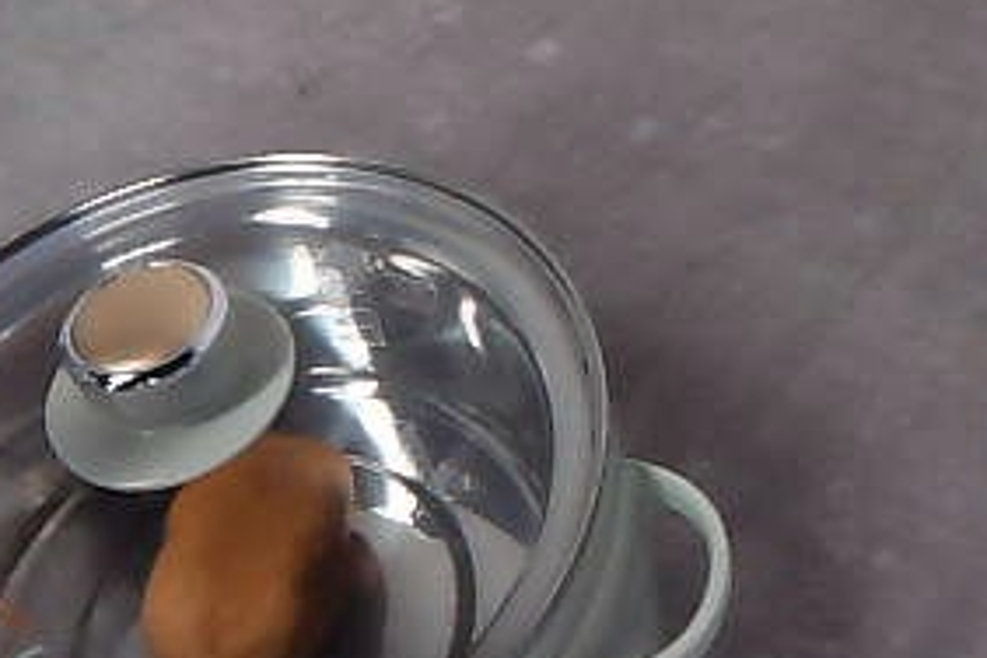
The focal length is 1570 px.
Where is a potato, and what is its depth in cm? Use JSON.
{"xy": [246, 575], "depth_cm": 46.5}
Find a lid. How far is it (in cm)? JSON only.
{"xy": [348, 306], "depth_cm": 54.0}
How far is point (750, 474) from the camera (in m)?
0.579
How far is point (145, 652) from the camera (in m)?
0.547
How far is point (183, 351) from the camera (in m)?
0.412
